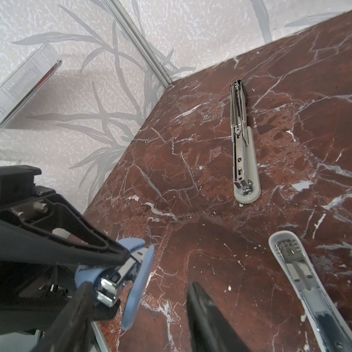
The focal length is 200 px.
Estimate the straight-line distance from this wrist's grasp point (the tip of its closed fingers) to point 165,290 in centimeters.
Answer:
25.1

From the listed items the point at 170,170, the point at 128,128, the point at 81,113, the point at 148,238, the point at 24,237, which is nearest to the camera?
the point at 24,237

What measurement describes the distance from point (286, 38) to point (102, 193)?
613mm

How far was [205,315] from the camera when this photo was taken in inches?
2.88

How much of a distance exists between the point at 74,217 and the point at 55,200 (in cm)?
2.6

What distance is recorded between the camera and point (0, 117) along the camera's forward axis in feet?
1.444

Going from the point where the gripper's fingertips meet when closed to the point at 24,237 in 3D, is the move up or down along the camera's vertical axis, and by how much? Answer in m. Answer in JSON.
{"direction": "up", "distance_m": 0.021}

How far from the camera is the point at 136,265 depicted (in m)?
0.122

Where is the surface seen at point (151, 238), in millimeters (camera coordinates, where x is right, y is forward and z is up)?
(-51, 393, -117)

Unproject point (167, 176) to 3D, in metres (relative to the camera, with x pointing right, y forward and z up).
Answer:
(-0.024, 0.478, -0.001)

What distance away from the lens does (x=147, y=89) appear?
81.8 cm

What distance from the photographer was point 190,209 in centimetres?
38.2

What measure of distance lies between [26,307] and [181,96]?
2.208ft

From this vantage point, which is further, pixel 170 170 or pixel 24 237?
pixel 170 170

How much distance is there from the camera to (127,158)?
66.5 cm

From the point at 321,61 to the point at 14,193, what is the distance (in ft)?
1.675

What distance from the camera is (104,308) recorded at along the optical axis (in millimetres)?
109

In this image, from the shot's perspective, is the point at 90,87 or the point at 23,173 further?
the point at 90,87

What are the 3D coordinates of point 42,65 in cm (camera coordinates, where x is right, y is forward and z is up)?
(-36.2, 48.0, 28.2)

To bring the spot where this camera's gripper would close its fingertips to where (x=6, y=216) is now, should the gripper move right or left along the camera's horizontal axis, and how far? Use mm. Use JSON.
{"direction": "left", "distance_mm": 75}

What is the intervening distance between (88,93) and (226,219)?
1.994 feet

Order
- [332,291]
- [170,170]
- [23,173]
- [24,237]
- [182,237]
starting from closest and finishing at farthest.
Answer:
[24,237] → [23,173] → [332,291] → [182,237] → [170,170]

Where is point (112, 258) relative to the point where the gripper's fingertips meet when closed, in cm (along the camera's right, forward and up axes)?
(-1.7, 1.6, 0.7)

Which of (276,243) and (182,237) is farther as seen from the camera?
(182,237)

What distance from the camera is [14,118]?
1.690 feet

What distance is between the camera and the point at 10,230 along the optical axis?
3.42 inches

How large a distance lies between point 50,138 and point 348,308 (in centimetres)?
71.8
